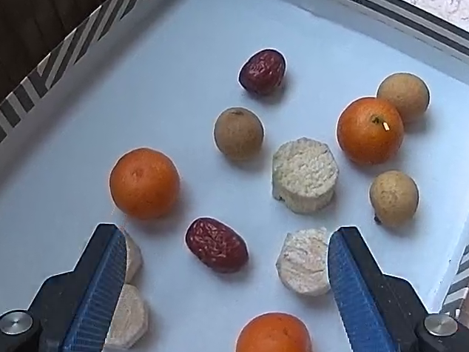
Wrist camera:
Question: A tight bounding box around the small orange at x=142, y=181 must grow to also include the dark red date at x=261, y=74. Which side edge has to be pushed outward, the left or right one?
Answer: right

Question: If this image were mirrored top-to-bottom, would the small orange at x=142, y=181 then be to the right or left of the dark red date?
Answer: left

